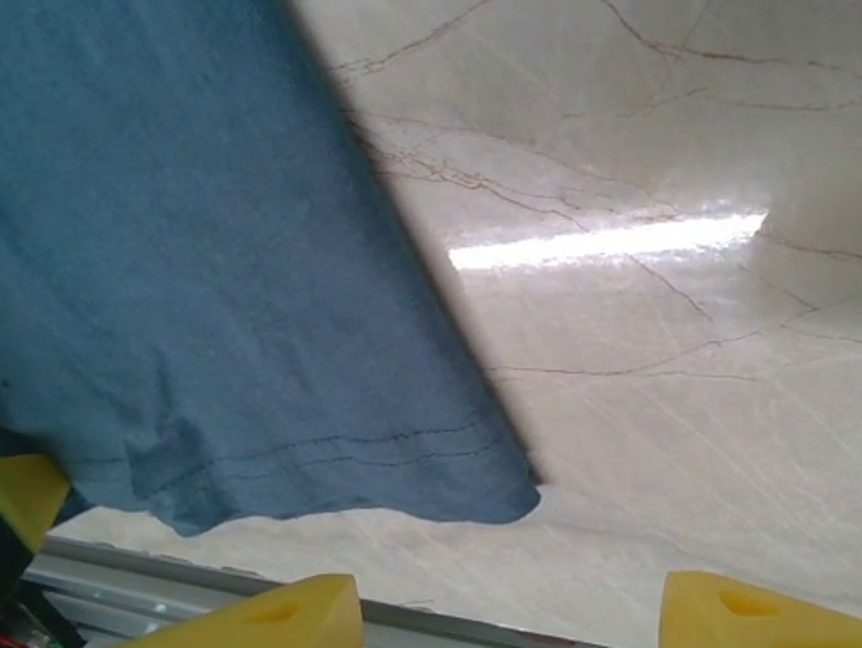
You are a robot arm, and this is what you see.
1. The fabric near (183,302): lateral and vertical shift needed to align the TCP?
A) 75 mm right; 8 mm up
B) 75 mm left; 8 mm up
B
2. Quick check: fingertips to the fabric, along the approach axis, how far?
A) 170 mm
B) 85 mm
B
